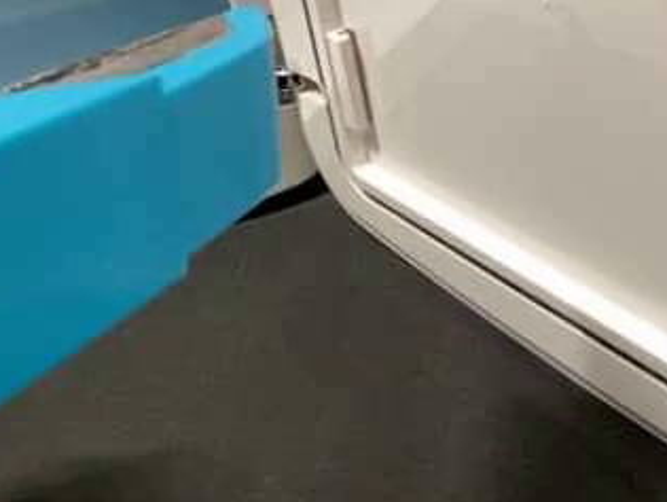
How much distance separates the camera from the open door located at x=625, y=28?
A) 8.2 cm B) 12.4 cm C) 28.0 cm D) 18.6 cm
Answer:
D
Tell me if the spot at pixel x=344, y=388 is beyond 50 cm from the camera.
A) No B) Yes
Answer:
A
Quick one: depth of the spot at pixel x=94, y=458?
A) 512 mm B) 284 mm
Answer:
B
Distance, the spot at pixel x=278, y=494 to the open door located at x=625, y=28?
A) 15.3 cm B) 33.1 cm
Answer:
A
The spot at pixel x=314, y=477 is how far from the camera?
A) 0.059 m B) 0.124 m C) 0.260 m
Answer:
C
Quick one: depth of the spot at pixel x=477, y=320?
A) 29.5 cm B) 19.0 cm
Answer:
A
